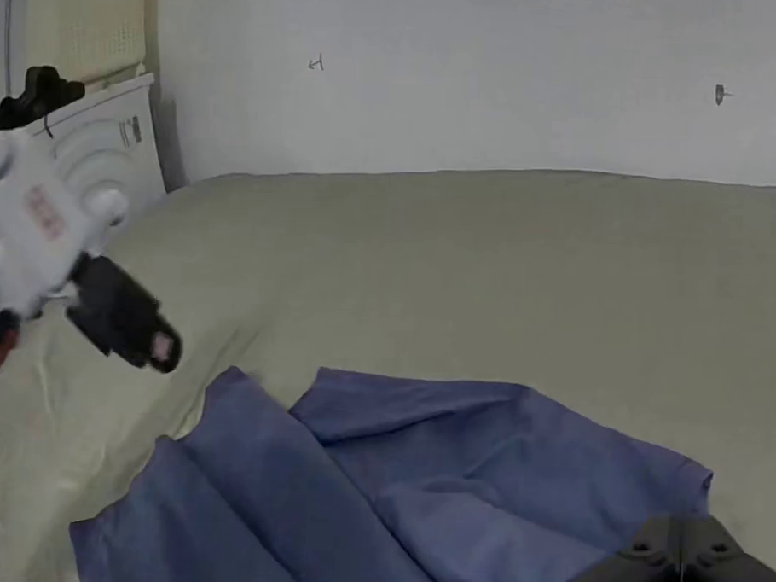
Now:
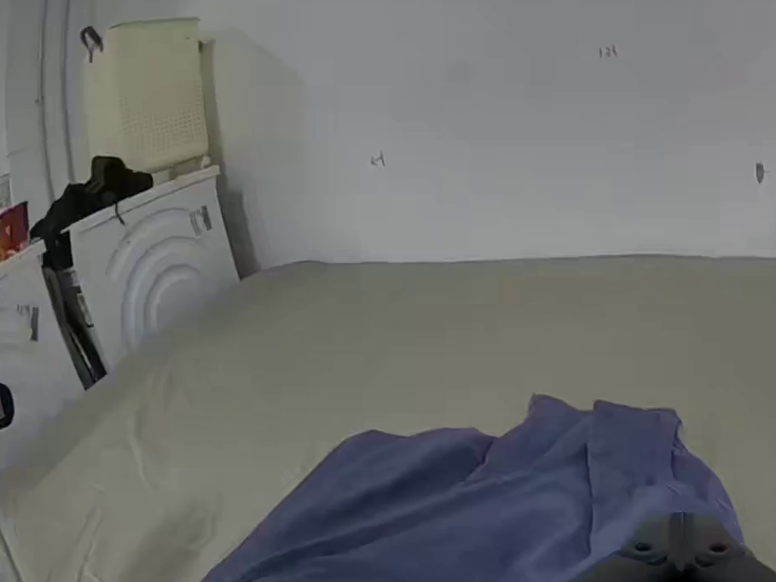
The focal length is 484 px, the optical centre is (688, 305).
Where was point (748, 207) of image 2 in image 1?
[704, 132]
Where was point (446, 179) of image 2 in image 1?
[386, 86]
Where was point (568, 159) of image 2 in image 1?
[517, 68]
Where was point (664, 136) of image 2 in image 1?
[622, 51]
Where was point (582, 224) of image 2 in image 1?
[526, 138]
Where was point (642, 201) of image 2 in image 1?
[592, 118]
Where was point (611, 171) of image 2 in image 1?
[562, 83]
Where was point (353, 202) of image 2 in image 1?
[288, 111]
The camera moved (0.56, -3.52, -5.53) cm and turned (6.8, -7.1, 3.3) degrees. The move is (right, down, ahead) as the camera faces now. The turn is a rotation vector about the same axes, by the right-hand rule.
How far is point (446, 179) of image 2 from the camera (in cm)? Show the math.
In image 1: (386, 86)
Lens distortion: too large to triangulate
Depth by eye: about 108.7 cm
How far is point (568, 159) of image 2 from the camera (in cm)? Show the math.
In image 1: (517, 68)
Lens distortion: too large to triangulate
Depth by eye: about 106.4 cm
